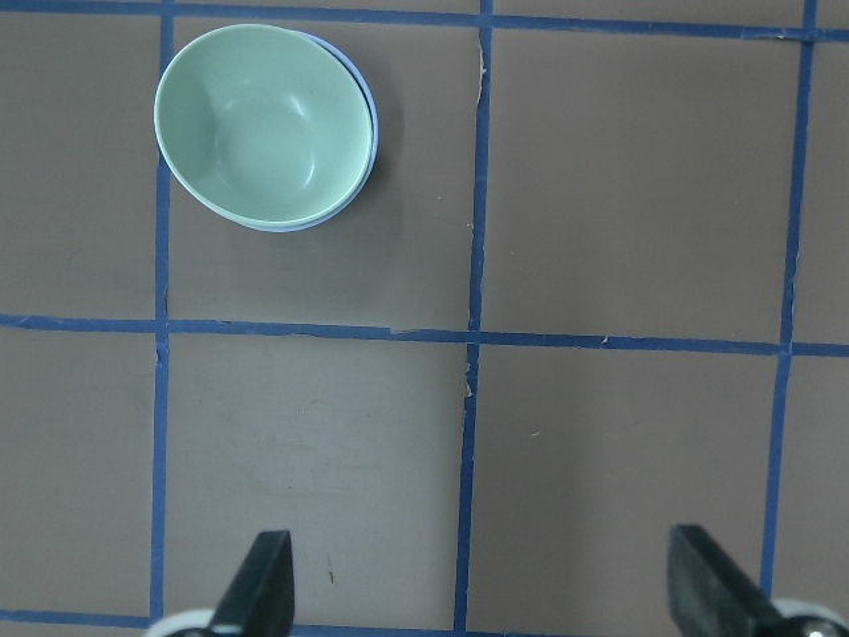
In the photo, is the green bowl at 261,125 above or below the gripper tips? The green bowl at 261,125 appears above the gripper tips in the photo.
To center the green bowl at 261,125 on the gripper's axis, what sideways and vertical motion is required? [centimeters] You'd move 13.9cm to the left and 16.8cm up.
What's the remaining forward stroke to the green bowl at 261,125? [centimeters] I'd say 31.8cm.
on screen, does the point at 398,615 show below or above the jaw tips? In the image, the point at 398,615 is below the jaw tips.
